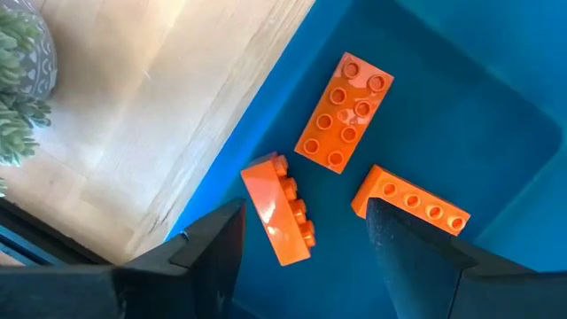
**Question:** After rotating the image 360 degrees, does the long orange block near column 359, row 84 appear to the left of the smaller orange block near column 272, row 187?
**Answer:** No

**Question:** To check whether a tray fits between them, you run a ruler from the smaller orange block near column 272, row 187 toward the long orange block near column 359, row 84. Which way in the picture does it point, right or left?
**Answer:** Right

